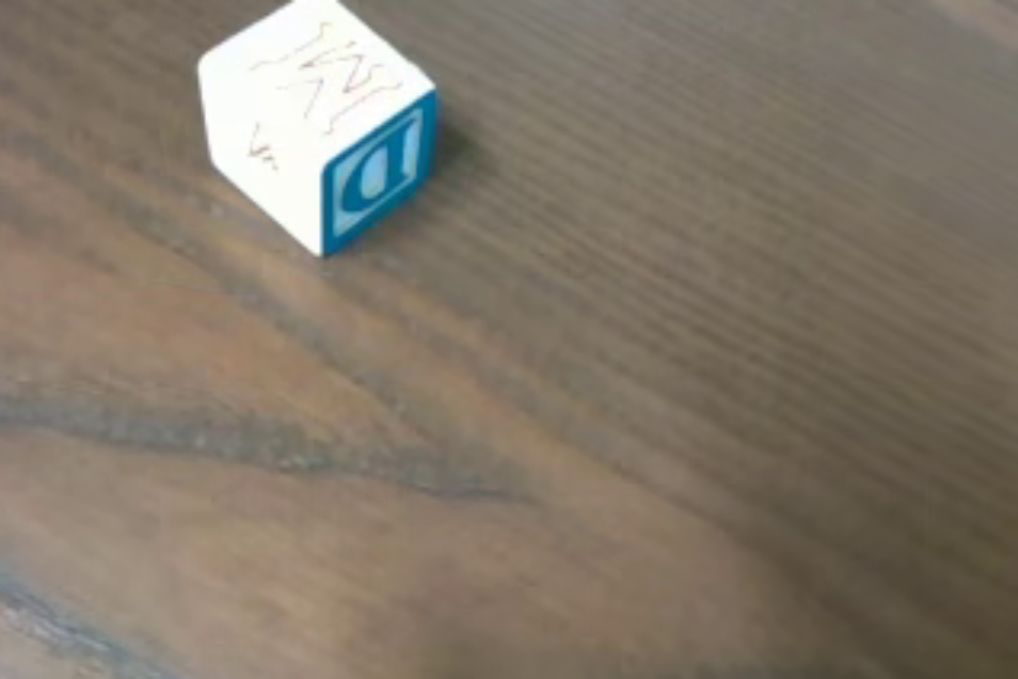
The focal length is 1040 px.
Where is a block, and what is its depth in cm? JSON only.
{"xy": [318, 104], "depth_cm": 17.7}
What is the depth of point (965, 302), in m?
0.238
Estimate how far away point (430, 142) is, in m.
0.199
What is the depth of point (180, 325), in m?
0.190
